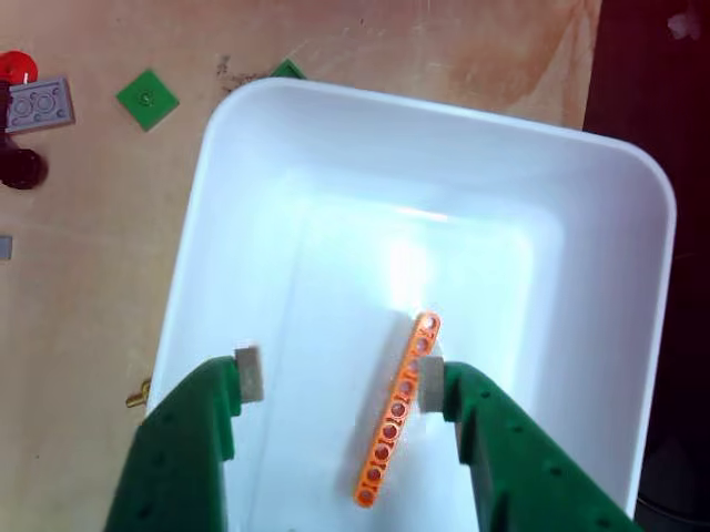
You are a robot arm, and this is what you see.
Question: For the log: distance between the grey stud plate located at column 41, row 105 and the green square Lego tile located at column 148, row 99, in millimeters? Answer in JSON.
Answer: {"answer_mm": 71}

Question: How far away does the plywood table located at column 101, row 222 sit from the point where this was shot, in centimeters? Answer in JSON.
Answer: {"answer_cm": 25.6}

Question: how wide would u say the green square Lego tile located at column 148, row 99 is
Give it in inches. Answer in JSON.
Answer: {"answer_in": 1.1}

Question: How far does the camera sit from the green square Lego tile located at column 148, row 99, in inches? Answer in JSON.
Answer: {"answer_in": 10.2}

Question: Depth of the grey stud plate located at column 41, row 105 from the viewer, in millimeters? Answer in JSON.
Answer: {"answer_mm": 254}

